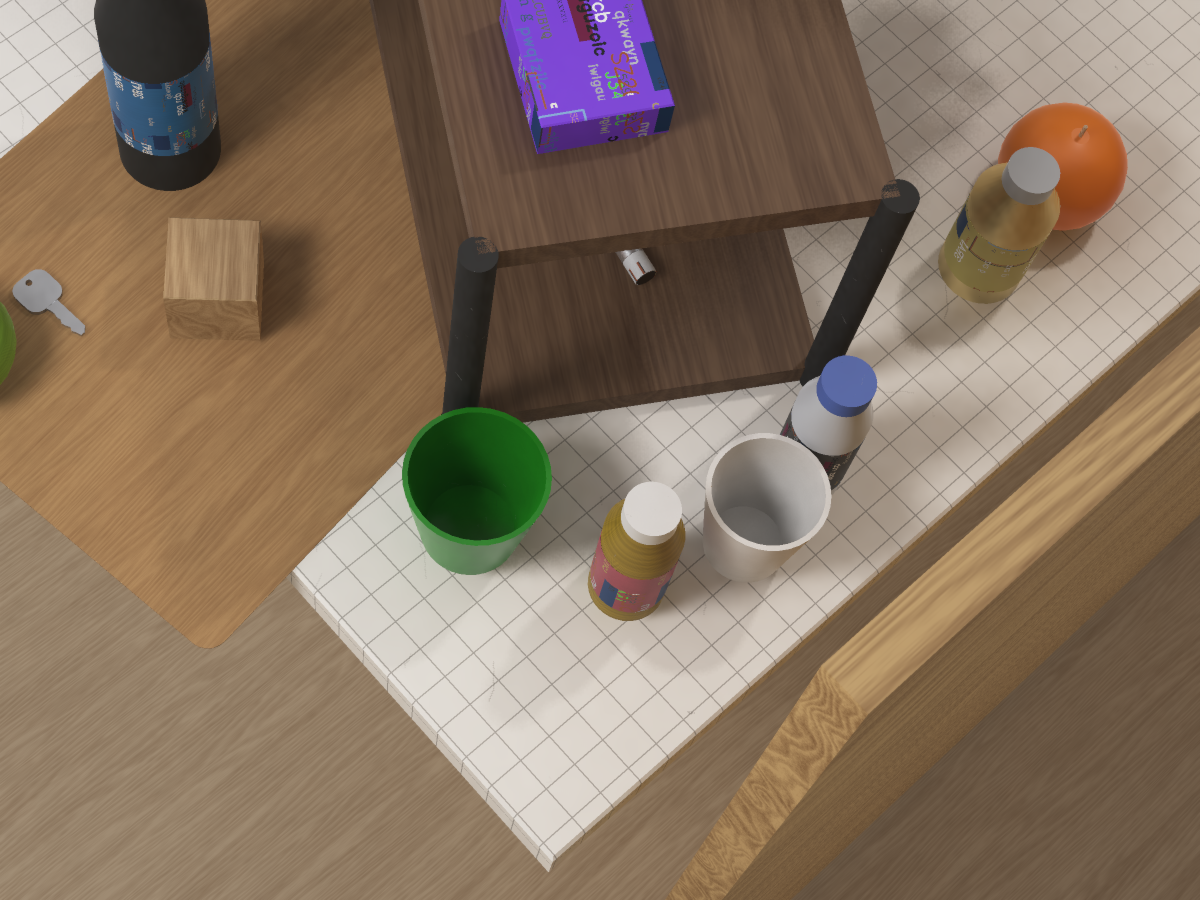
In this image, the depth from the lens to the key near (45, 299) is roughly 4.0 ft.
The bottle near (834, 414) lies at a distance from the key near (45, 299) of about 1.5 ft.
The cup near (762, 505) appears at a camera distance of 4.0 ft.
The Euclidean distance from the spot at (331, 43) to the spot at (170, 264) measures 0.7 ft.
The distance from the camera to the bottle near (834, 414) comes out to 3.7 ft.
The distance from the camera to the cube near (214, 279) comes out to 3.9 ft.
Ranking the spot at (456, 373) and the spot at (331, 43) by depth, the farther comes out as the spot at (331, 43).
